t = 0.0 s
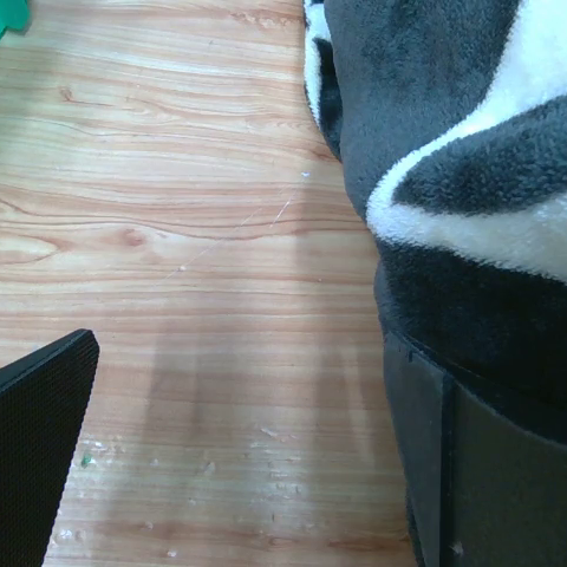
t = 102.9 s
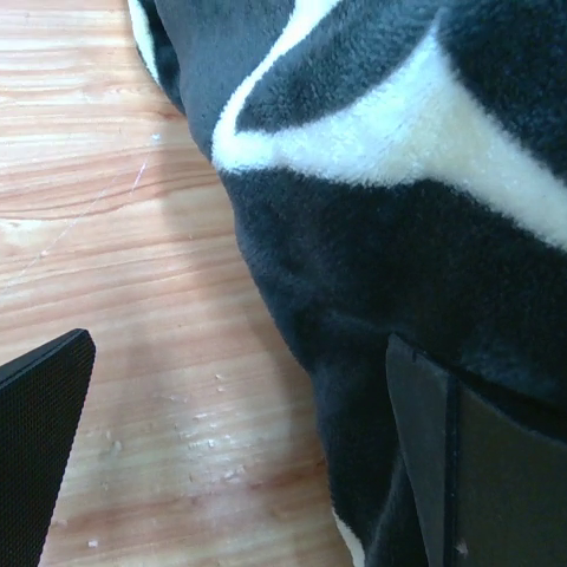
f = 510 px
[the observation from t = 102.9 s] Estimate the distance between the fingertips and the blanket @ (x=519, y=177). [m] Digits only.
0.093

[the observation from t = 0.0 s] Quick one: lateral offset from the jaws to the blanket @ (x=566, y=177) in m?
right by 0.056

